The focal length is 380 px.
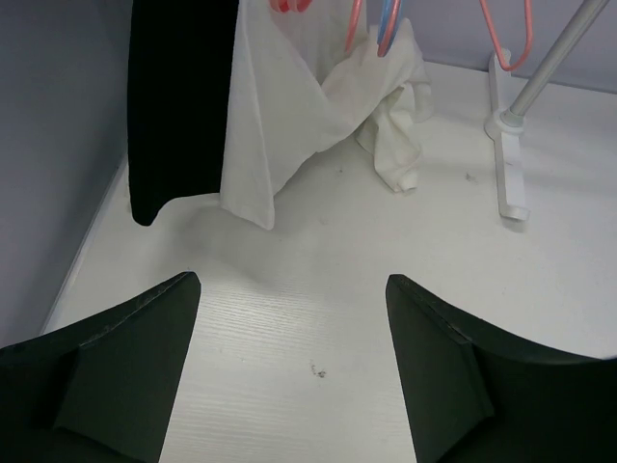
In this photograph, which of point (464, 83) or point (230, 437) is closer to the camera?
point (230, 437)

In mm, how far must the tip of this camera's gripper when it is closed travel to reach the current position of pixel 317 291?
296

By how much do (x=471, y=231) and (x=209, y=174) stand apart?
1.135ft

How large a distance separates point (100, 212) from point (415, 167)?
417 millimetres

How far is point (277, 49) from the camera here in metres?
0.27

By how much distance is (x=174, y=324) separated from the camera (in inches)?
4.90

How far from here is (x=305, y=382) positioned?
392 millimetres

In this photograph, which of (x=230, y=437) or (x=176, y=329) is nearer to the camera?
(x=176, y=329)

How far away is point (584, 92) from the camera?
2.196 feet

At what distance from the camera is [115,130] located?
505 millimetres

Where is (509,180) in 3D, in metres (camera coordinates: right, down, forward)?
(0.290, -0.080, 0.529)

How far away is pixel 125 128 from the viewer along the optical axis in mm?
533

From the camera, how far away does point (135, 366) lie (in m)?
0.10

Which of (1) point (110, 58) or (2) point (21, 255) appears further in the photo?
(1) point (110, 58)

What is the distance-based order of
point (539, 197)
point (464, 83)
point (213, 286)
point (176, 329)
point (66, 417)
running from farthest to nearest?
point (464, 83) → point (539, 197) → point (213, 286) → point (176, 329) → point (66, 417)

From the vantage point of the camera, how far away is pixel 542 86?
0.52 metres

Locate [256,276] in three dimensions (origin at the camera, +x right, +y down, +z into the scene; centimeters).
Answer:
(-5.6, 4.6, 44.3)

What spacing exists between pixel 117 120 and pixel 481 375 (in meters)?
0.56

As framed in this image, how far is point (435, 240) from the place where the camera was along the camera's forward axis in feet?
1.61

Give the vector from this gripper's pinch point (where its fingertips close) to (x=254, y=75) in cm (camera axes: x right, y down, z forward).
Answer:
(-3.1, -13.4, 12.3)

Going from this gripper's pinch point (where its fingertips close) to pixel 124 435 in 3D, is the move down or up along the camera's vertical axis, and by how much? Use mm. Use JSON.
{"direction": "down", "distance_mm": 31}

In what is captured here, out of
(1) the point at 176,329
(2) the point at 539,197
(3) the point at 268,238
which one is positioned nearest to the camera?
(1) the point at 176,329

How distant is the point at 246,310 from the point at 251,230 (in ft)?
0.34

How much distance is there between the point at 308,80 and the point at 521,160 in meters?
0.39

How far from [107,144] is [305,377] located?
38.8 cm

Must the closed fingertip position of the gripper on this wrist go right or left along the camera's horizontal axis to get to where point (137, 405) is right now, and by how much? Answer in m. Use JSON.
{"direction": "left", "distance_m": 0.038}

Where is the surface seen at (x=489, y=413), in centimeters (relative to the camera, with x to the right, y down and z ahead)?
(3.3, 3.2, 6.7)
